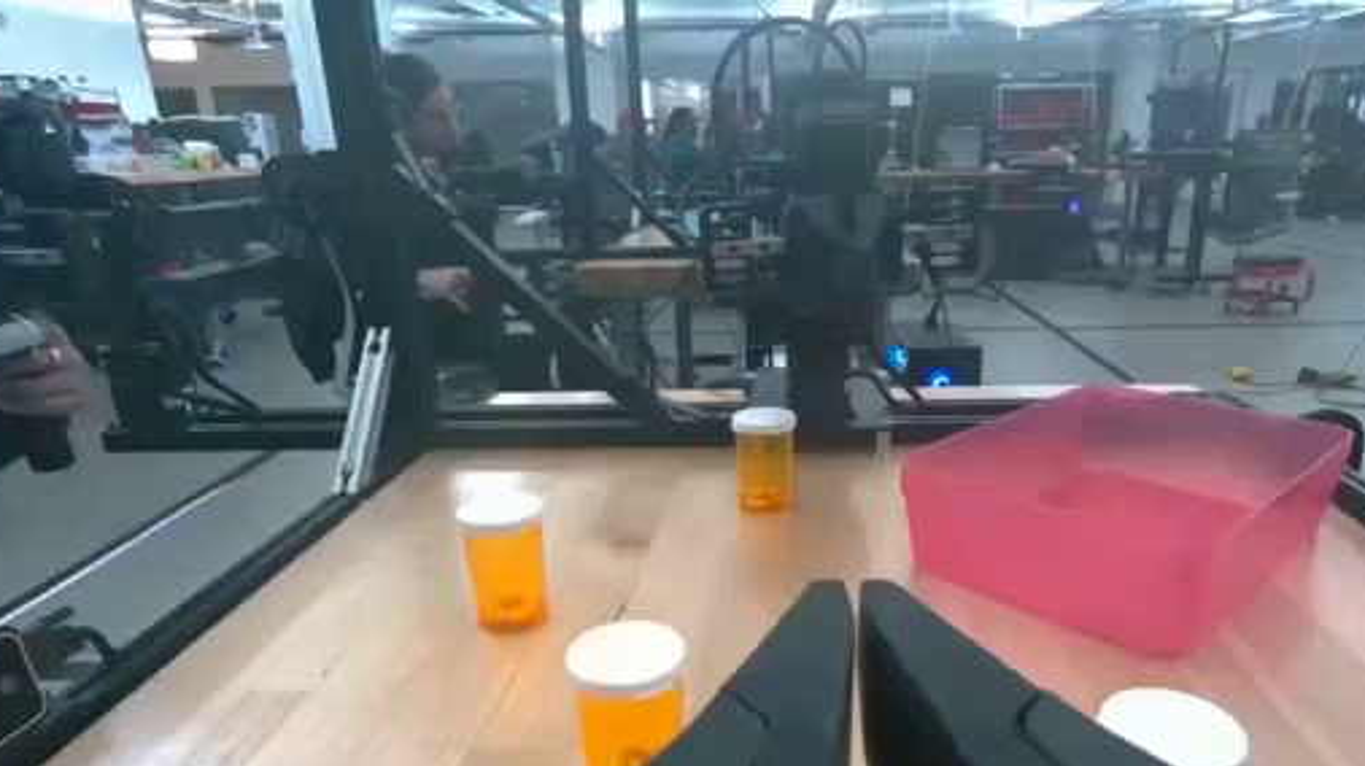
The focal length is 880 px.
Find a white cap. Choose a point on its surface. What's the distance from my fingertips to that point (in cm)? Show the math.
Where the fingertips would meet: at (861, 634), depth ≈ 10.9 cm
White cap: at (627, 651), depth ≈ 33.3 cm
Forward = object depth - fingertip depth = 33.3 - 10.9 = 22.4 cm
Right of the fingertips ≈ -6.8 cm
Down from the fingertips ≈ 4.5 cm
Total distance = √(forward² + right² + down²) = √(22.4² + (-6.8)² + 4.5²) = 23.8 cm
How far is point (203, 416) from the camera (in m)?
0.82
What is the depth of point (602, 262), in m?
2.06
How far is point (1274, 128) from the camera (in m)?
4.26
